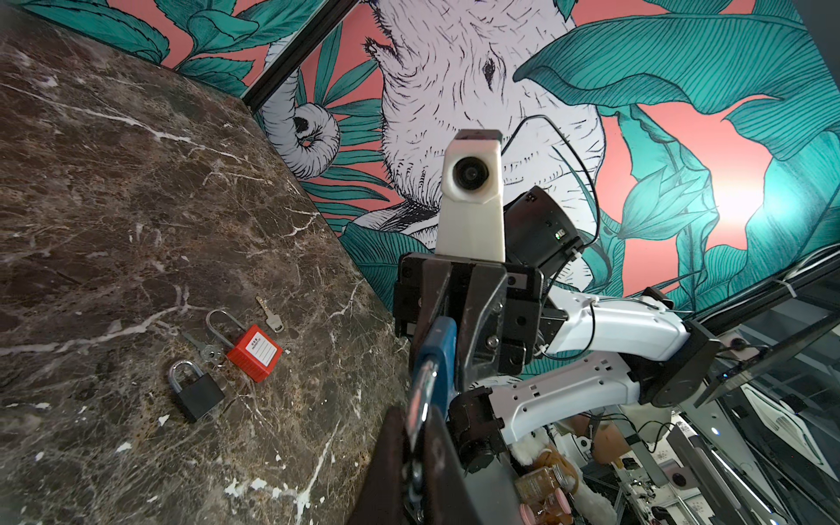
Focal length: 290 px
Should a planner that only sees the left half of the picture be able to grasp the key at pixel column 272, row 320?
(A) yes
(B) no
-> A
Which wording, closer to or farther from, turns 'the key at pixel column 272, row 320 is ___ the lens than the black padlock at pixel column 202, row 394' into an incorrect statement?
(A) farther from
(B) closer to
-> B
